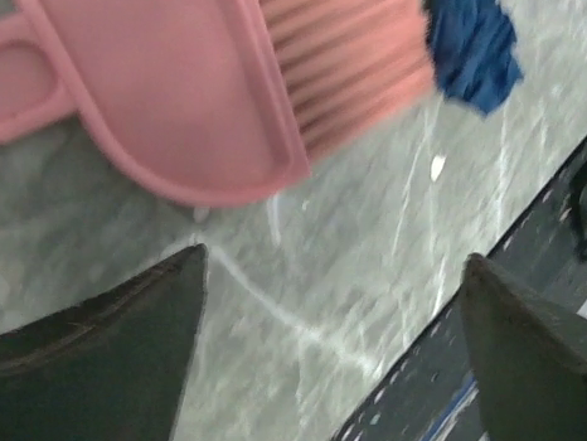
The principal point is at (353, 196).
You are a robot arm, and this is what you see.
1. Where does the pink dustpan lie, in cm, relative to the point between the gripper's closed fingertips? Use camera axes x right, y up, z backward.
-4.9, 5.4, 1.6
